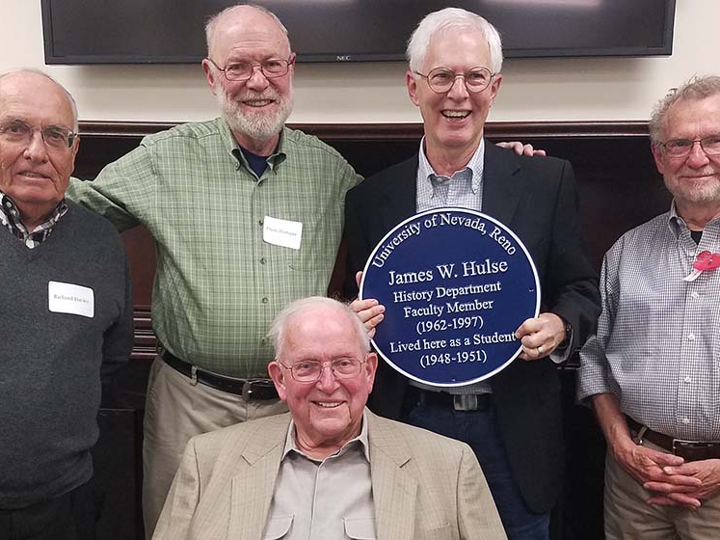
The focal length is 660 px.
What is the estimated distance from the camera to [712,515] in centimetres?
168

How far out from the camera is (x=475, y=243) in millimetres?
1570

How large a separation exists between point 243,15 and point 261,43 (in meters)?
0.08

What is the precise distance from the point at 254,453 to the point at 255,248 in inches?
20.9

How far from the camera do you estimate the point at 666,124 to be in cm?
168

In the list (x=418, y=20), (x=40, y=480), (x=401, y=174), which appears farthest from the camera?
(x=418, y=20)

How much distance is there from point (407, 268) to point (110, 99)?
4.44ft

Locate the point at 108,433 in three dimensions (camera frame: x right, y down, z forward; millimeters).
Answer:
(-898, 582, 2320)

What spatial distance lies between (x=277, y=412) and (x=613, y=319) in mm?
946

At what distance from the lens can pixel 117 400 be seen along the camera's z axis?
231 cm

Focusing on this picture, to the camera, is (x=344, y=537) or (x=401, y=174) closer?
(x=344, y=537)

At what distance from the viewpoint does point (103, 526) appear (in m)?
2.39

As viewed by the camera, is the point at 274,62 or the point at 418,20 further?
the point at 418,20

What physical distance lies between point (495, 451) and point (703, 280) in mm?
668

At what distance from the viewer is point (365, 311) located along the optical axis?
1.54 meters

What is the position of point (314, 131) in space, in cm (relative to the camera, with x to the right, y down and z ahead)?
(-15, -45, 212)

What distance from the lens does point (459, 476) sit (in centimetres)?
150

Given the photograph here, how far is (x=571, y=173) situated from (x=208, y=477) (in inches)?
45.5

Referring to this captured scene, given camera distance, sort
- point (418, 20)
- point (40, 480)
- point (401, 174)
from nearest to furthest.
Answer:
point (40, 480)
point (401, 174)
point (418, 20)

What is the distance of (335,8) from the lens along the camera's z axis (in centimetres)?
215

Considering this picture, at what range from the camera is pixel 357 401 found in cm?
146

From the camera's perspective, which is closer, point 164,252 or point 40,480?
point 40,480

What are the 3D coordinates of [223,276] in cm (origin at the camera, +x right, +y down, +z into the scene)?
(-36, 2, 170)
